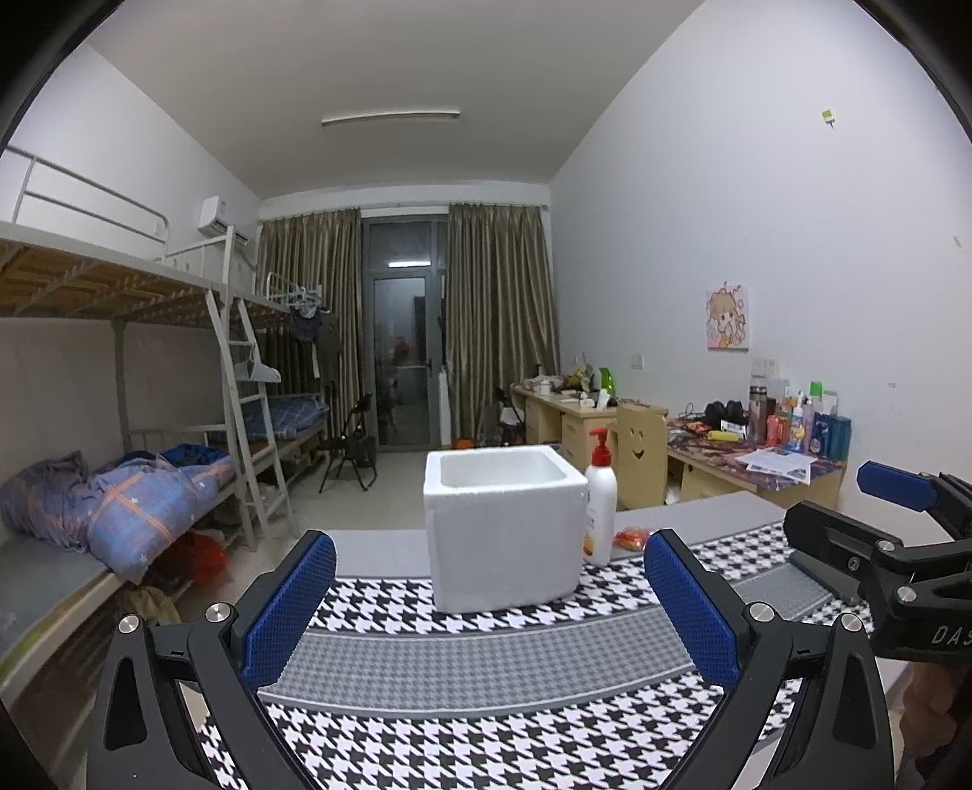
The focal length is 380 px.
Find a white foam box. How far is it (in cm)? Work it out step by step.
Pixel: (504, 511)
Edge pixels: (426, 534), (584, 522)
Size in the image = √((584 − 426)² + (534 − 522)²) = 158 px
Real size ≈ 17.3 cm
Depth = focal length × real size ÷ size in the image = 380 × 17.3 ÷ 158 = 41.6 cm
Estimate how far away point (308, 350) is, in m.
3.619
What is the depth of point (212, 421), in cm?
270.7
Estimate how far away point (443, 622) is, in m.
0.390
